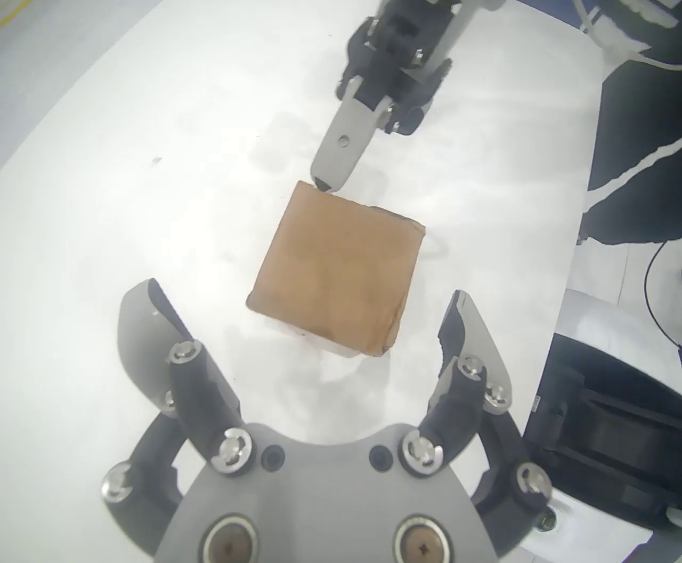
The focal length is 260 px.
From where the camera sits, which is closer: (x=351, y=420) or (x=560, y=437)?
(x=351, y=420)

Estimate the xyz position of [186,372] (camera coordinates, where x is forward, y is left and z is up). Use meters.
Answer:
(0.073, 0.042, -0.027)

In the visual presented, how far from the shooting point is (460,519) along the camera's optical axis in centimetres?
4.8

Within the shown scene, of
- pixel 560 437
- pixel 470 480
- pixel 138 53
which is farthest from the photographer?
pixel 560 437

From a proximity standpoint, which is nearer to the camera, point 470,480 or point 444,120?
point 470,480

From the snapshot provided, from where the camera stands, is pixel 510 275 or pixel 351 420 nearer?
pixel 351 420

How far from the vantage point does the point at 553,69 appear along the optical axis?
0.291 meters

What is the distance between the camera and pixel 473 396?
73 mm

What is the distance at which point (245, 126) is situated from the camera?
0.866ft

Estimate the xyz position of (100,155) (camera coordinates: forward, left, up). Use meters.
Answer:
(0.255, 0.246, 0.133)

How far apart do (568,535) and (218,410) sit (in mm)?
802

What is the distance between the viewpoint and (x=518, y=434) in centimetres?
7.3

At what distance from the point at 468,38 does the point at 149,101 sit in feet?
1.295

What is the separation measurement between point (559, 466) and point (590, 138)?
632mm

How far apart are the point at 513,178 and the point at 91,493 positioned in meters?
0.475

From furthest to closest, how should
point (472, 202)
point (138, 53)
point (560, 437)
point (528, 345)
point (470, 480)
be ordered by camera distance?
point (560, 437) > point (138, 53) > point (472, 202) > point (528, 345) > point (470, 480)

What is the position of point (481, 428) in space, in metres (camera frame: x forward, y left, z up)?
(0.078, -0.048, -0.047)

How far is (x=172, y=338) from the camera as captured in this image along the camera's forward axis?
83mm

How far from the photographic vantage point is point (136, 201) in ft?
0.797

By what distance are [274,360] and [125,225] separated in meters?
0.195

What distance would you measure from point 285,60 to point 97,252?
0.292m

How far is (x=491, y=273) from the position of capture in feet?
0.751

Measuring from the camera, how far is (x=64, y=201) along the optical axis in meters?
0.242
